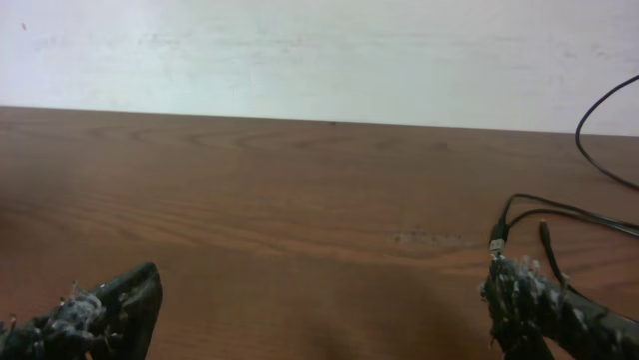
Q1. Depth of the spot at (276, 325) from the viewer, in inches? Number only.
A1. 10.6

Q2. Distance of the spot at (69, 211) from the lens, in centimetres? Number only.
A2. 40.3

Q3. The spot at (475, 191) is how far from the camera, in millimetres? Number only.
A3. 420

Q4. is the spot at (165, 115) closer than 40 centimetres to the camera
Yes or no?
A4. no

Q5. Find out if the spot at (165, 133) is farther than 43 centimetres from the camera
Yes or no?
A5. yes

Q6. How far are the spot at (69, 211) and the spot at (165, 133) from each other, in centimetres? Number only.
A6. 22.7

